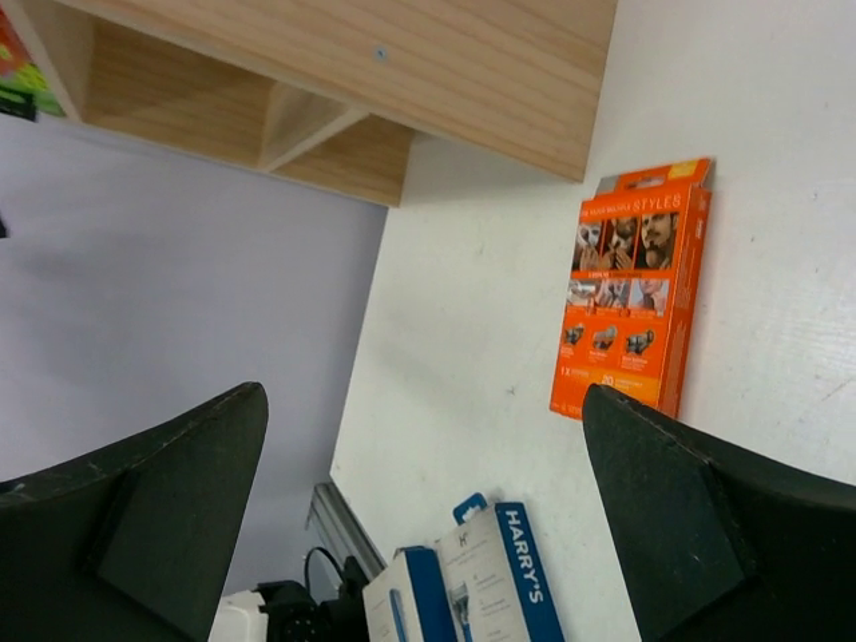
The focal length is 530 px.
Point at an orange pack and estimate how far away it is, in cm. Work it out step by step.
Pixel: (639, 230)
Edge pixels: (571, 277), (695, 296)
Size in pixels = √((695 − 571)² + (296 − 277)²) = 125 px
Actual size ≈ 9.7 cm
Distance = focal length × actual size / size in pixels = 530 × 9.7 / 125 = 41.1 cm
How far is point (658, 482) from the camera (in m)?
0.10
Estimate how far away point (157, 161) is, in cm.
71.1
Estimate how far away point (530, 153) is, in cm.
43.8
